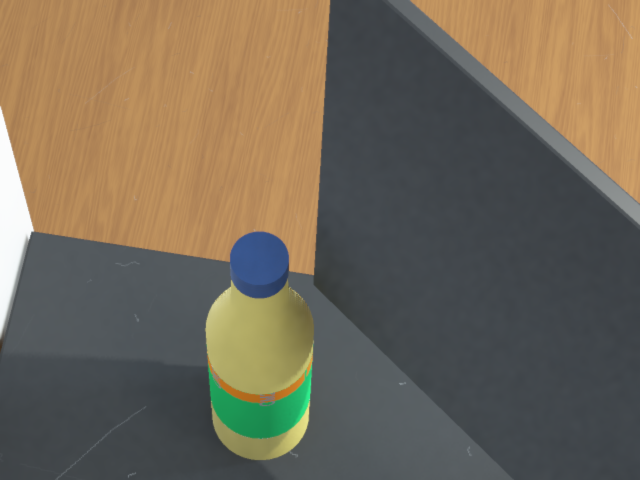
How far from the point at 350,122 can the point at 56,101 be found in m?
1.139

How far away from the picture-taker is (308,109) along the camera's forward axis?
191.1 centimetres

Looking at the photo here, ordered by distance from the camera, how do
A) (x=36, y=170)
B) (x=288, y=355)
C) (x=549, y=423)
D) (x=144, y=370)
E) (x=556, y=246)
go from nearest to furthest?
1. (x=556, y=246)
2. (x=549, y=423)
3. (x=288, y=355)
4. (x=144, y=370)
5. (x=36, y=170)

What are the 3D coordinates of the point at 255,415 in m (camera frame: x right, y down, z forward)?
(-0.037, 0.101, 1.034)

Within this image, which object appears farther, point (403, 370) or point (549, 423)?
point (403, 370)

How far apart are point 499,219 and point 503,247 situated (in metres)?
0.020

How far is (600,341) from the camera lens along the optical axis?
2.483 feet

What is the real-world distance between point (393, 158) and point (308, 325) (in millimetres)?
209

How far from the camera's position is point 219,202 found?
186.1 cm

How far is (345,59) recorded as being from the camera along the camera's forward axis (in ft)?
2.523

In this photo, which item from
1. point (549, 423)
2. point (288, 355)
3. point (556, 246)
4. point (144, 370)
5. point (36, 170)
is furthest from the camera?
point (36, 170)

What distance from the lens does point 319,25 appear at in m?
1.956

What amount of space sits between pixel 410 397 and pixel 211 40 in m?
0.893

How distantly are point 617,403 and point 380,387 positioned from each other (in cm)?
35.6

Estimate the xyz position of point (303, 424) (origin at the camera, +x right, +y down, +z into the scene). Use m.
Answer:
(-0.010, 0.112, 1.094)

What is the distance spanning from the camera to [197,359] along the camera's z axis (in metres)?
1.134

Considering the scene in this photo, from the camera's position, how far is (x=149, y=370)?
1.130 meters

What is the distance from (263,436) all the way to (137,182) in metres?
0.835

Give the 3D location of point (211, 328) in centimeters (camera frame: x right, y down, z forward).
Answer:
(-5.9, 4.8, 98.4)

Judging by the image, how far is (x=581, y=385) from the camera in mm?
803

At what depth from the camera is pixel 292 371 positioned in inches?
38.89

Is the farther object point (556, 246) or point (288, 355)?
point (288, 355)

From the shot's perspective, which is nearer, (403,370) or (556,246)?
(556,246)
